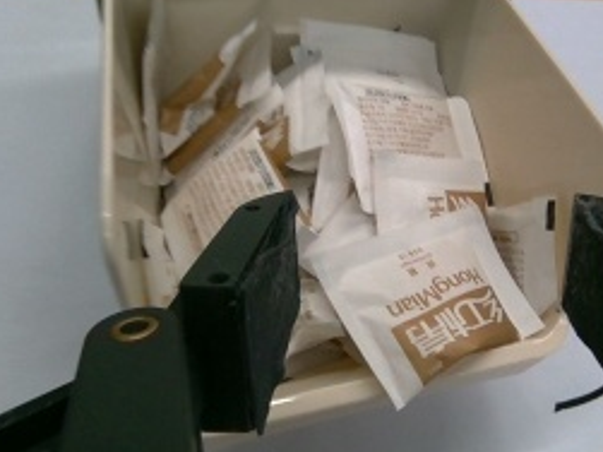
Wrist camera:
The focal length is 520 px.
<question>Pixel [85, 222] or pixel [524, 308], farther from camera? Format: JSON</question>
<answer>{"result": "pixel [85, 222]"}</answer>
<question>Which one is less deep in the scene, pixel [505, 150] or pixel [272, 219]? Format: JSON</question>
<answer>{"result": "pixel [272, 219]"}</answer>
<question>closer one? pixel [58, 186] / pixel [397, 32]
Format: JSON</question>
<answer>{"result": "pixel [397, 32]"}</answer>
<question>Checking: how far is pixel [25, 150] from my camera right now? [meters] Format: JSON</question>
<answer>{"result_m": 0.278}</answer>
